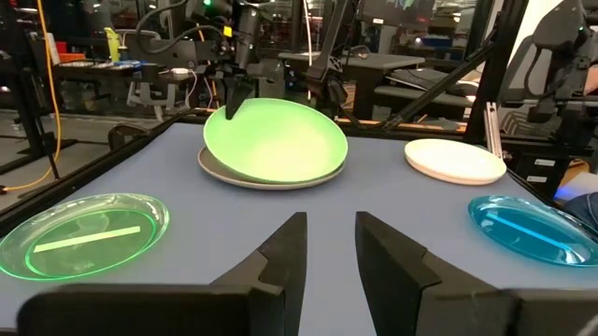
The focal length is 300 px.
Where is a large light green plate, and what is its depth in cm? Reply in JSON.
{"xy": [281, 145], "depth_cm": 56.6}
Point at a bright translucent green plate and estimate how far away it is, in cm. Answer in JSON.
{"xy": [92, 232], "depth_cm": 35.8}
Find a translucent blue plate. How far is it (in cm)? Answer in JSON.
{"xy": [534, 229], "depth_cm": 41.1}
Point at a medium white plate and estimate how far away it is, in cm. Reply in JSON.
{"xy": [453, 161], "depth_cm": 61.1}
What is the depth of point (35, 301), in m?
0.04
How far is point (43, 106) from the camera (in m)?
2.47
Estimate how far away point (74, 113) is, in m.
3.24
